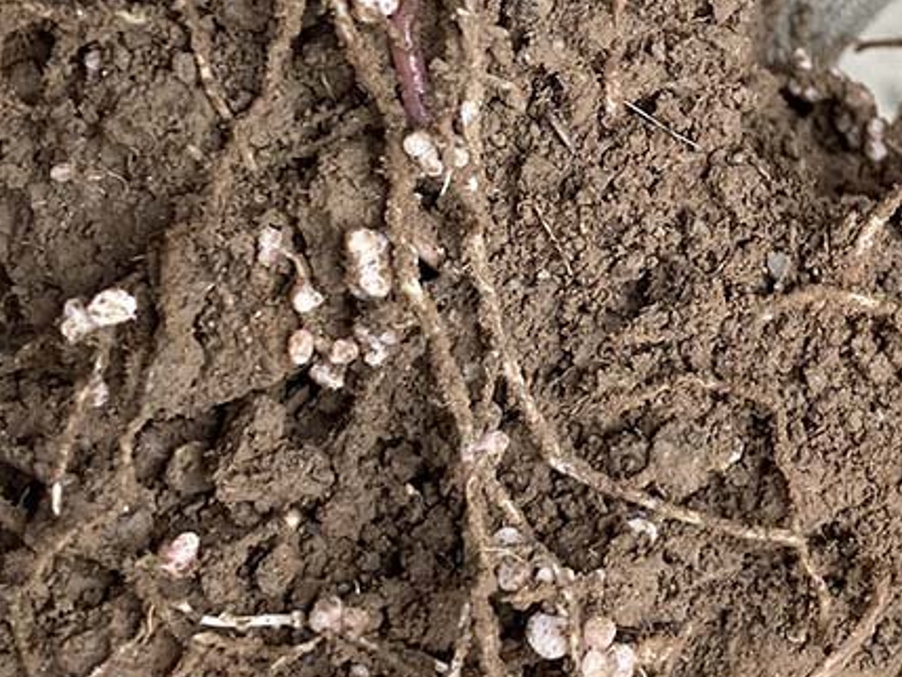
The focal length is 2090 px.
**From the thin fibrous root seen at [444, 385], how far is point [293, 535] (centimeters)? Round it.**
2

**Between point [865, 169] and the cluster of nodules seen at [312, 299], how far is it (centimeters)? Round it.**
6

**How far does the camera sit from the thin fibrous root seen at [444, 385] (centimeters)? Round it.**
19

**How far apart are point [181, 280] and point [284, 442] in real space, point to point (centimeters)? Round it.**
2

